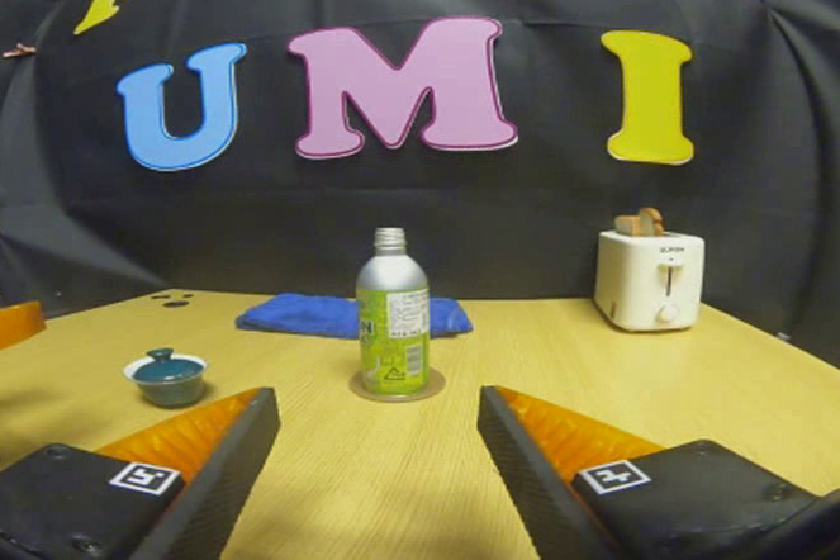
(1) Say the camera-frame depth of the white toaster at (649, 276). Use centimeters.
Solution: 43.3cm
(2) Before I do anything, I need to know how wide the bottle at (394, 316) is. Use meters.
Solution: 0.061m
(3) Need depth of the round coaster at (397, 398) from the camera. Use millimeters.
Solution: 357mm
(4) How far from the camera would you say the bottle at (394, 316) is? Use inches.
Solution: 13.3in
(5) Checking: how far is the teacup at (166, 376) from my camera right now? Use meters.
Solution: 0.327m
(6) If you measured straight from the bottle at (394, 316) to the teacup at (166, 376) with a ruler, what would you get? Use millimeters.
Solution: 209mm
